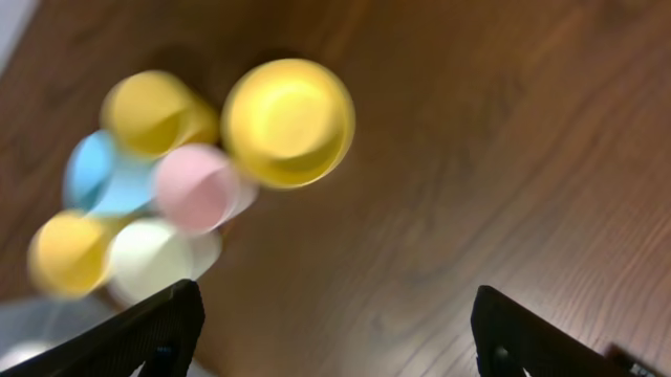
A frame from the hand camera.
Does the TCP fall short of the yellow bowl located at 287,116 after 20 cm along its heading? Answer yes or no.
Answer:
Yes.
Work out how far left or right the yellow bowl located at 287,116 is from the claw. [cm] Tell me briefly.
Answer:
Roughly 4.9 cm left.
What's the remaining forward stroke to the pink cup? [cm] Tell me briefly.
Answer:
19.6 cm.
